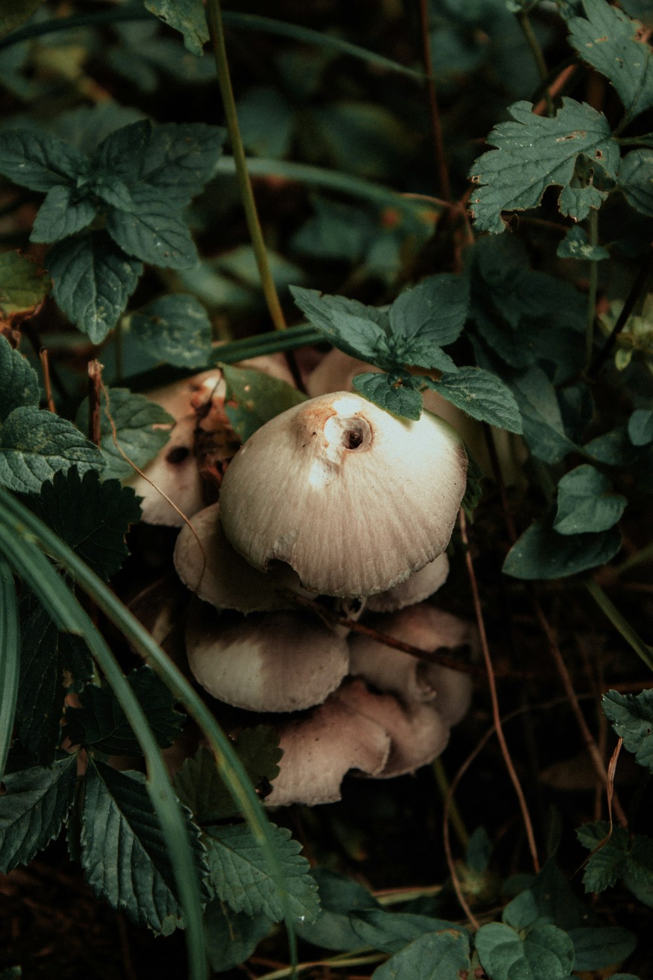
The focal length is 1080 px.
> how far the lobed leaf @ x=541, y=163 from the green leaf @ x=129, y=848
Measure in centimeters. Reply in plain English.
~19.7 centimeters
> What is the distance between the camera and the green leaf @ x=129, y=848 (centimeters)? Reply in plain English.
It's about 25.8 centimeters away.
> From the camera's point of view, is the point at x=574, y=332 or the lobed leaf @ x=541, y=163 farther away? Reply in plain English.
The point at x=574, y=332 is farther.
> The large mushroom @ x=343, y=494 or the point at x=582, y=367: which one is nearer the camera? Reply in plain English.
It's the large mushroom @ x=343, y=494.
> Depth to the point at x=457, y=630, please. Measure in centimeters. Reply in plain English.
The point at x=457, y=630 sits about 34.3 centimeters away.
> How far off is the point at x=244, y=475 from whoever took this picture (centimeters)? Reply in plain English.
About 27.0 centimeters.
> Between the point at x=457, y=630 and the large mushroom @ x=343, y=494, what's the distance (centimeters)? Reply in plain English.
That's roughly 10.3 centimeters.
